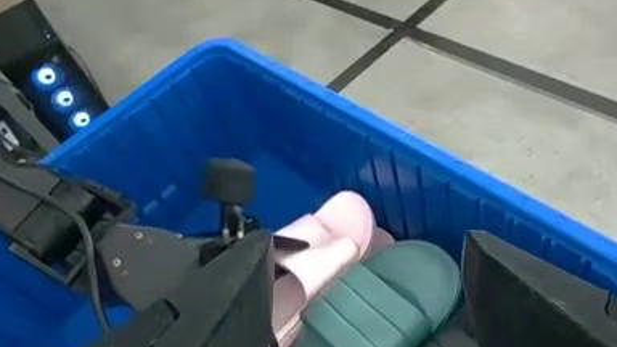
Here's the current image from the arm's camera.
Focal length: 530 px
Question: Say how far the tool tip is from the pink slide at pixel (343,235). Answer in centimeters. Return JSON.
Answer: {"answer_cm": 42.1}

